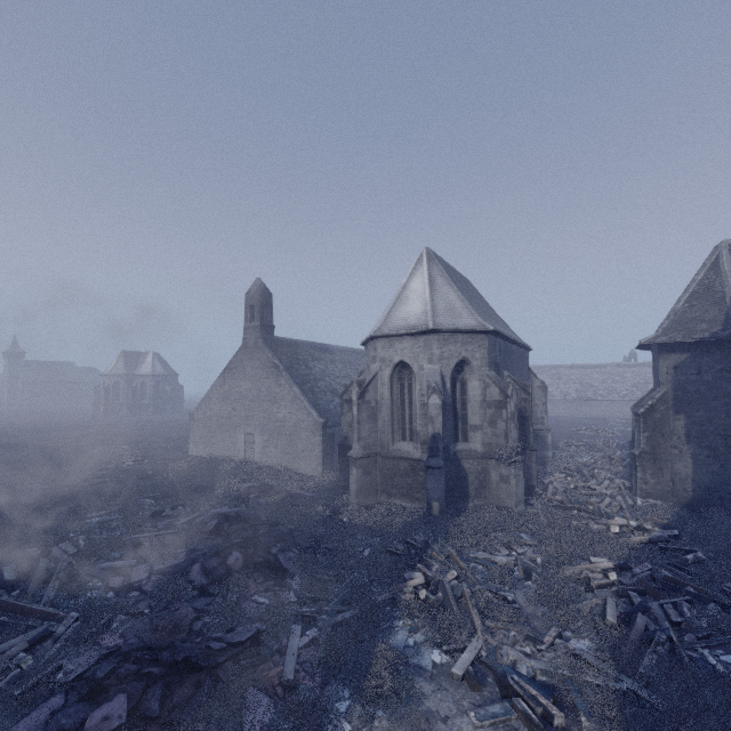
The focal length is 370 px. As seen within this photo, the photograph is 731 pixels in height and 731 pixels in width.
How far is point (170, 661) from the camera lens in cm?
610

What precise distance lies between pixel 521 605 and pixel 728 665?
3577 millimetres

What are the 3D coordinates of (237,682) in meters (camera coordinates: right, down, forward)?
(-2.23, 5.50, 6.34)

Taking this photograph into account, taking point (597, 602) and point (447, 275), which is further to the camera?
point (447, 275)

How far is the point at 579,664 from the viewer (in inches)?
258

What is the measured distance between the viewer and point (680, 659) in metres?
6.85

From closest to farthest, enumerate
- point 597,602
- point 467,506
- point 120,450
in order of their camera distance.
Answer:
point 597,602 → point 467,506 → point 120,450

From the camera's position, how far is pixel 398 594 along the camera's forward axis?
860cm

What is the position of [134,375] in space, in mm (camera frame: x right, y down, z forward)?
(-42557, 1786, 67250)

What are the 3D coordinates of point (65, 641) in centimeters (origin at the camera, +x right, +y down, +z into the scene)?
(-588, 541, 716)

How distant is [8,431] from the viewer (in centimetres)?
4500

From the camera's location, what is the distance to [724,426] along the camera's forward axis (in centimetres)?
1433

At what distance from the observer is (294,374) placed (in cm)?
2508

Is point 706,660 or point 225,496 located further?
point 225,496

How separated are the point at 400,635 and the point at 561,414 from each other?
63.7m

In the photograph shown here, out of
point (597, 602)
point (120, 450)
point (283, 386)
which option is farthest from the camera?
point (120, 450)

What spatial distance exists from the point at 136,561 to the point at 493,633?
32.7 ft

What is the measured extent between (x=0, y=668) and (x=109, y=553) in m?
5.61

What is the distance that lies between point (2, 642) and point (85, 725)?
3882 millimetres

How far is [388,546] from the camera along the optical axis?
11125 mm

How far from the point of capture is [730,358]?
46.5 feet

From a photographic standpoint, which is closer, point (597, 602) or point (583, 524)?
point (597, 602)

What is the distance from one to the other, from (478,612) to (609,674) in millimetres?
2461
